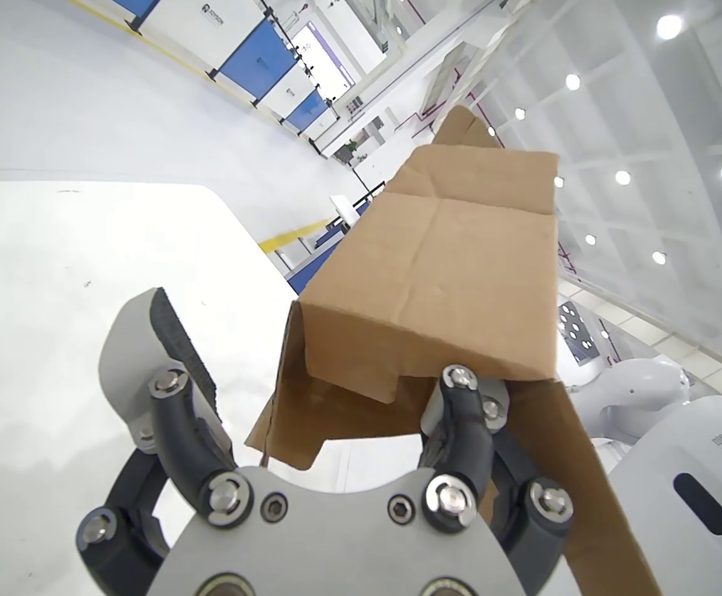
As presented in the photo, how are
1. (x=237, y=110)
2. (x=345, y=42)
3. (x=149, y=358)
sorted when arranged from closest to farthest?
(x=149, y=358) → (x=237, y=110) → (x=345, y=42)

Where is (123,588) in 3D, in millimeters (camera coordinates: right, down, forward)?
(-49, 61, 53)

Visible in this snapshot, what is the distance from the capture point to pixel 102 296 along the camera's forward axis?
1.033ft

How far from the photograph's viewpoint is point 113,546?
0.188ft

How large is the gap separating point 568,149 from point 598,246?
6.702 feet

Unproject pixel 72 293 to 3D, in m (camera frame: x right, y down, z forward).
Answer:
(-0.310, -0.005, 0.286)

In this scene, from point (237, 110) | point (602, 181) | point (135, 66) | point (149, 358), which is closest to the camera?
point (149, 358)

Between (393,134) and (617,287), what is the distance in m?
5.449

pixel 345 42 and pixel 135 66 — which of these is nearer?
pixel 135 66

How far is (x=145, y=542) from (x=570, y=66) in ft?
20.076

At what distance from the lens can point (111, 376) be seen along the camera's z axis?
7.4cm

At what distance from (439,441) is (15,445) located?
0.312 m

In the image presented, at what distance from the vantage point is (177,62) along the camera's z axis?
9.413 ft

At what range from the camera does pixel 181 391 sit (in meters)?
0.075

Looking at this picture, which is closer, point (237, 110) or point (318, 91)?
point (237, 110)

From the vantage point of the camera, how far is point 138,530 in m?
0.065

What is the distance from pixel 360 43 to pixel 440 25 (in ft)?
5.532

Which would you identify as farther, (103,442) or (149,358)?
(103,442)

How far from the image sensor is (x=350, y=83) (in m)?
5.736

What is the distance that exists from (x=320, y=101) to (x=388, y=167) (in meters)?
1.929

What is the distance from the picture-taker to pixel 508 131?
6274 mm

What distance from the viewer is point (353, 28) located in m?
5.442

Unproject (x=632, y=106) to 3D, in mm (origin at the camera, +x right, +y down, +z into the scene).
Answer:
(3493, -2463, 3802)
